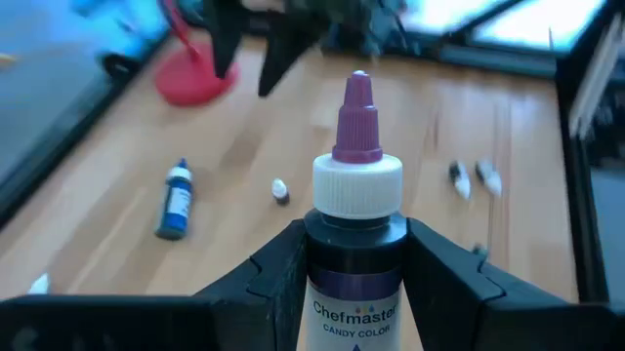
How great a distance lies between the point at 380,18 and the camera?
0.58m

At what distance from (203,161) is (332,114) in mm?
213

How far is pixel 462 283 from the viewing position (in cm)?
6.4

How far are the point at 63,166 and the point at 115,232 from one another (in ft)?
0.55

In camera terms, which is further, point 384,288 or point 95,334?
point 384,288

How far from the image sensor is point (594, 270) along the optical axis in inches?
13.90

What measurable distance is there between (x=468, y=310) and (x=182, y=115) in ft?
1.80

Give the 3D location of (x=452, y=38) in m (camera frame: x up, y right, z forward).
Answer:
(0.228, 0.224, 0.509)

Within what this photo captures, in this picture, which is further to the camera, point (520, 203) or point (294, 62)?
point (520, 203)

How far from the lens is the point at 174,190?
1.342 ft

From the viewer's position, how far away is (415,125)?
48.8 centimetres

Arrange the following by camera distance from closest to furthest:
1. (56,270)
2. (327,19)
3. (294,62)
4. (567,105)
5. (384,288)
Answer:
1. (384,288)
2. (327,19)
3. (294,62)
4. (56,270)
5. (567,105)

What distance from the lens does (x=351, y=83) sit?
0.09 metres

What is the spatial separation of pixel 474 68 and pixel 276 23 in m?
0.44

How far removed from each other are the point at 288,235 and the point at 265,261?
0.02 meters

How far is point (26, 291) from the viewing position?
38.1cm

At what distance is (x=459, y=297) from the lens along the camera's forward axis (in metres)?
0.07

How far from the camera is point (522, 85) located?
523 mm

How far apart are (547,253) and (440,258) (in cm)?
39.0

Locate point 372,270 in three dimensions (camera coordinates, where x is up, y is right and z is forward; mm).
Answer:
(-26, 16, 88)

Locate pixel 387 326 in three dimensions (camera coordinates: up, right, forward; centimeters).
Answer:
(-4.4, 2.2, 9.4)

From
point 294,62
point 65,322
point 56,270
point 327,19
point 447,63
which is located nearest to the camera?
point 65,322

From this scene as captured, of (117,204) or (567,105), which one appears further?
(567,105)
